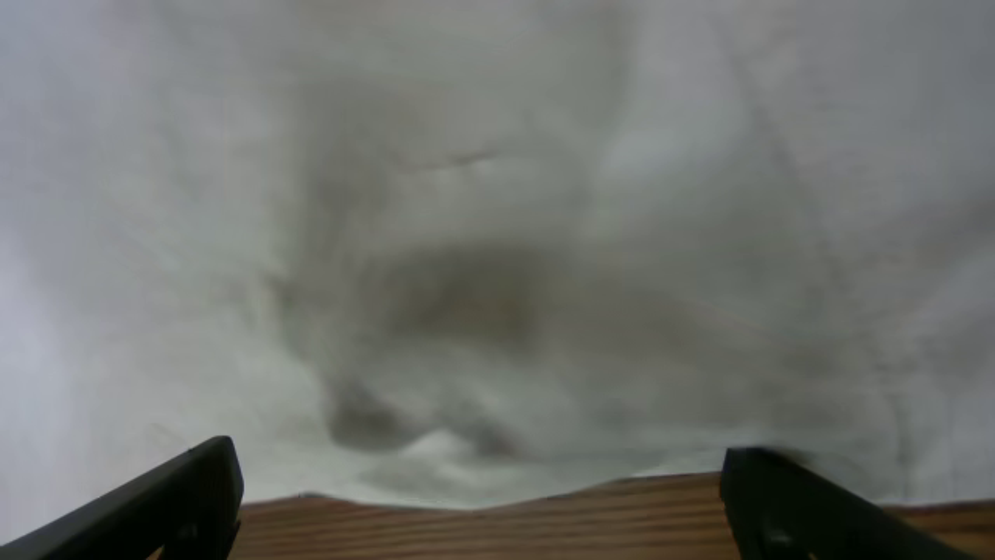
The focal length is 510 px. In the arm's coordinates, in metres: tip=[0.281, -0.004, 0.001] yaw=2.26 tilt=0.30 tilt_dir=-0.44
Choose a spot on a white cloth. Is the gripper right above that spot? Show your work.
White cloth: pixel (502, 251)
Spot straight below the gripper: (511, 408)
Error right in the picture ≈ -0.003 m
Error up in the picture ≈ 0.037 m
Picture right, in the arm's axes = (cos(yaw), sin(yaw)) = (cos(2.26), sin(2.26)) = (-0.636, 0.772)
Picture up, in the arm's axes = (-sin(yaw), cos(yaw)) = (-0.772, -0.636)
Move = error right × picture right + error up × picture up = -0.003 × (-0.636, 0.772) + 0.037 × (-0.772, -0.636) = (-0.027, -0.026) m
New position = tip + move = (0.281, -0.004) + (-0.027, -0.026) = (0.254, -0.030) m
Distance to move = √((-0.027)² + (-0.026)²) = 0.037 m
Lined up (within 0.02 m)? 0.037 ≥ 0.02, so no
